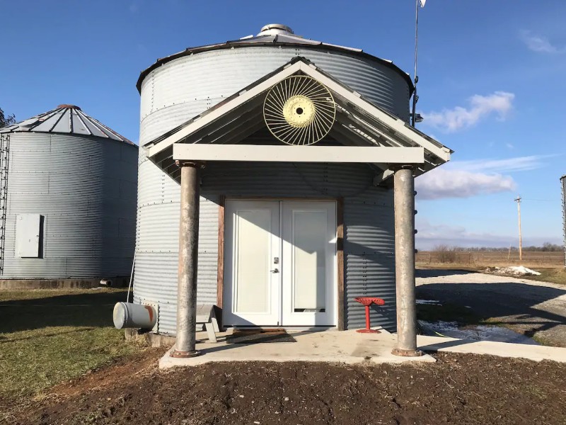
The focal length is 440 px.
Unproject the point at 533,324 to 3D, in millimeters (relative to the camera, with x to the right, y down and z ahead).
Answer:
(7064, 3147, 12344)

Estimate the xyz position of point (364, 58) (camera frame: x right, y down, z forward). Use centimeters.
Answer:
(170, -323, 918)

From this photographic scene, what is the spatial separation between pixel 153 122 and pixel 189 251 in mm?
4366

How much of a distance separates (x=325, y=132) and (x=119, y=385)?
462 centimetres

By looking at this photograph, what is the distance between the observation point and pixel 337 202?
8.57 m

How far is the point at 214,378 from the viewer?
5.30 meters

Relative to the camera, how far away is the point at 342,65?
8984 mm

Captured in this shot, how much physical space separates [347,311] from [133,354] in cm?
405

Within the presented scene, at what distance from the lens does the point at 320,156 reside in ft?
20.9

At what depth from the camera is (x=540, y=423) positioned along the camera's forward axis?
15.0 feet

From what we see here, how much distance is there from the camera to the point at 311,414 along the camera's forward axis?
4637 millimetres

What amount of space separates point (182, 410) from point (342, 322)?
416 cm

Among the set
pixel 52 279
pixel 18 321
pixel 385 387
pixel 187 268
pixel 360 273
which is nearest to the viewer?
pixel 385 387

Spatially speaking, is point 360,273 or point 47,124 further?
point 47,124

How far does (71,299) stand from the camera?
15.7 meters

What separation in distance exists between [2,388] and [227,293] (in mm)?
3754

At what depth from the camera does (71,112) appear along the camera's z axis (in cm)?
2230

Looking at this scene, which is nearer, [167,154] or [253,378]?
[253,378]

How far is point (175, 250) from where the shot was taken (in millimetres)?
8797

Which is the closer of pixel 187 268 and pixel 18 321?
pixel 187 268

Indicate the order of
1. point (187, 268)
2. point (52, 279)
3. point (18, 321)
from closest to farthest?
point (187, 268), point (18, 321), point (52, 279)

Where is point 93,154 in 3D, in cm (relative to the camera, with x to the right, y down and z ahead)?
(-875, -269, 2012)

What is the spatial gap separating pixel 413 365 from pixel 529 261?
53.6 m
